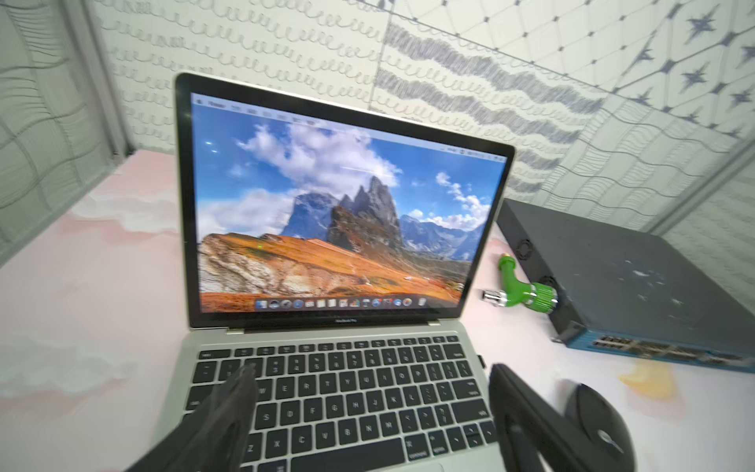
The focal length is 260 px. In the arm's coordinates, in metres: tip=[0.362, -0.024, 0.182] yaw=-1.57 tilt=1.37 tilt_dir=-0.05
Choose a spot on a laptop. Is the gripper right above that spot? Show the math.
Laptop: at (327, 244)
Going straight down, the gripper lands: below the picture
Gap right in the picture ≈ -0.025 m
Gap up in the picture ≈ 0.144 m
Picture right, in the arm's axes = (cos(yaw), sin(yaw)) = (cos(-1.57), sin(-1.57)) = (0.001, -1.000)
Picture up, in the arm's axes = (-sin(yaw), cos(yaw)) = (1.000, 0.001)
Move = gap right × picture right + gap up × picture up = -0.025 × (0.001, -1.000) + 0.144 × (1.000, 0.001) = (0.144, 0.025) m
Target = tip + move = (0.362, -0.024) + (0.144, 0.025) = (0.506, 0.001) m
Distance to move = √(0.144² + 0.025²) = 0.146 m
Lined up (within 0.02 m)? 0.146 ≥ 0.02, so no
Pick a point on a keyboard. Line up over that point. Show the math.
Keyboard: at (347, 392)
Going straight down, the gripper lands: below the picture
Gap right in the picture ≈ 0.019 m
Gap up in the picture ≈ 0.061 m
Picture right, in the arm's axes = (cos(yaw), sin(yaw)) = (cos(-1.57), sin(-1.57)) = (0.001, -1.000)
Picture up, in the arm's axes = (-sin(yaw), cos(yaw)) = (1.000, 0.001)
Move = gap right × picture right + gap up × picture up = 0.019 × (0.001, -1.000) + 0.061 × (1.000, 0.001) = (0.061, -0.019) m
Target = tip + move = (0.362, -0.024) + (0.061, -0.019) = (0.423, -0.043) m
Distance to move = √(0.061² + (-0.019)²) = 0.064 m
Lined up before moving (within 0.02 m)? 0.064 ≥ 0.02, so no
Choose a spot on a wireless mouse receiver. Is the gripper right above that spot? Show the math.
Wireless mouse receiver: at (480, 360)
Going straight down, the gripper lands: below the picture
Gap right in the picture ≈ 0.178 m
Gap up in the picture ≈ 0.111 m
Picture right, in the arm's axes = (cos(yaw), sin(yaw)) = (cos(-1.57), sin(-1.57)) = (0.001, -1.000)
Picture up, in the arm's axes = (-sin(yaw), cos(yaw)) = (1.000, 0.001)
Move = gap right × picture right + gap up × picture up = 0.178 × (0.001, -1.000) + 0.111 × (1.000, 0.001) = (0.111, -0.178) m
Target = tip + move = (0.362, -0.024) + (0.111, -0.178) = (0.473, -0.202) m
Distance to move = √(0.111² + (-0.178)²) = 0.210 m
Lined up (within 0.02 m)? 0.210 ≥ 0.02, so no
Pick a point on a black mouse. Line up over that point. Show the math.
Black mouse: at (600, 429)
Going straight down, the gripper lands: below the picture
Gap right in the picture ≈ 0.292 m
Gap up in the picture ≈ 0.051 m
Picture right, in the arm's axes = (cos(yaw), sin(yaw)) = (cos(-1.57), sin(-1.57)) = (0.001, -1.000)
Picture up, in the arm's axes = (-sin(yaw), cos(yaw)) = (1.000, 0.001)
Move = gap right × picture right + gap up × picture up = 0.292 × (0.001, -1.000) + 0.051 × (1.000, 0.001) = (0.051, -0.292) m
Target = tip + move = (0.362, -0.024) + (0.051, -0.292) = (0.413, -0.316) m
Distance to move = √(0.051² + (-0.292)²) = 0.296 m
Lined up before moving (within 0.02 m)? 0.296 ≥ 0.02, so no
